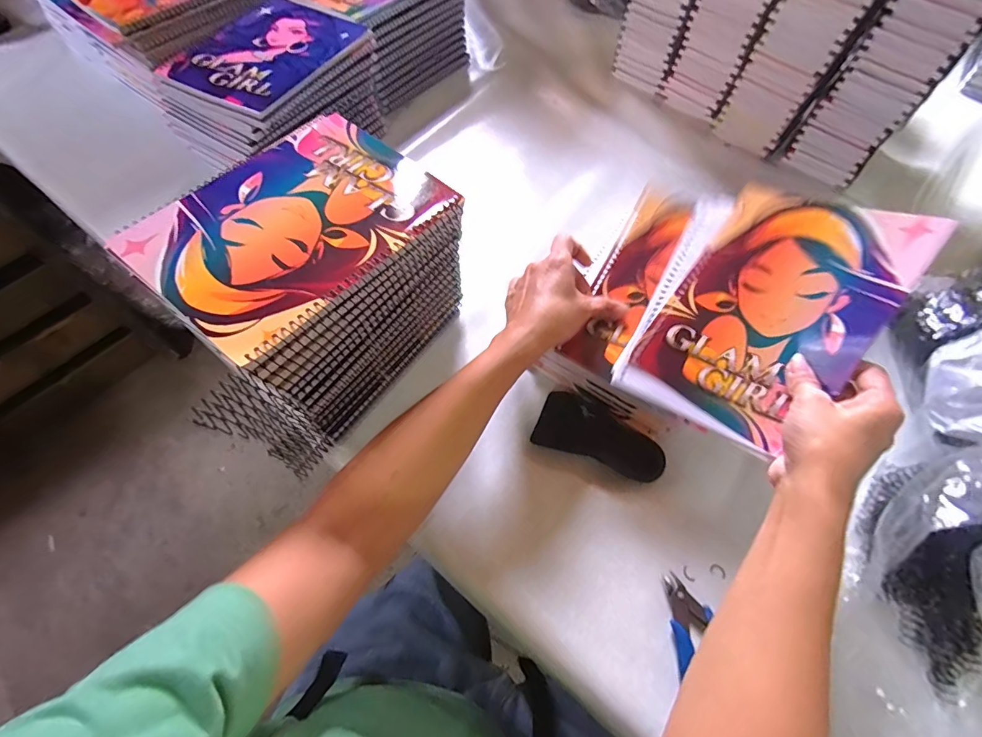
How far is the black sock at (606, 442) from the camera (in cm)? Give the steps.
Edge pixels: (540, 413), (666, 459)
Physical size ≈ 12.7 cm
Size in the image = sqrt((666 - 540)^2 + (459 - 413)^2) = 134 px
Focal length ≈ 430 px
Depth = focal length * physical size / size in the image = 430 * 12.7 / 134 = 40.8 cm
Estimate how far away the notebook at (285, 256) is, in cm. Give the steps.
Edge pixels: (176, 312), (395, 150)
Physical size ≈ 19.5 cm
Size in the image = sqrt((395 - 176)^2 + (312 - 150)^2) = 272 px
Depth = focal length * physical size / size in the image = 430 * 19.5 / 272 = 30.8 cm
